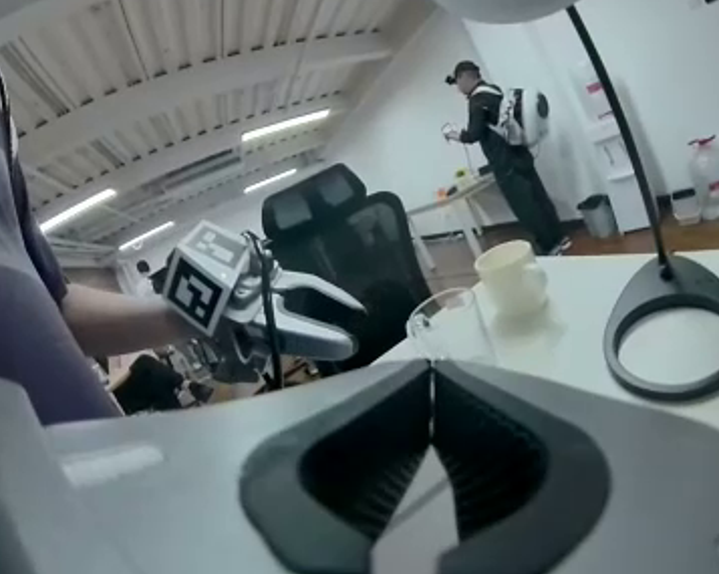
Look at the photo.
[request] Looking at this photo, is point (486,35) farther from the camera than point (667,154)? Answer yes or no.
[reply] Yes
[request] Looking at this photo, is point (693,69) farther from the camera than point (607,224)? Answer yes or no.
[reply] No
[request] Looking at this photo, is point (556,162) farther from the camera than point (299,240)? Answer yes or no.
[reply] Yes
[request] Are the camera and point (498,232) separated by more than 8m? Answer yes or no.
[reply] No
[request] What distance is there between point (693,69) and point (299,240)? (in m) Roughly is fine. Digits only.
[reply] 2.5
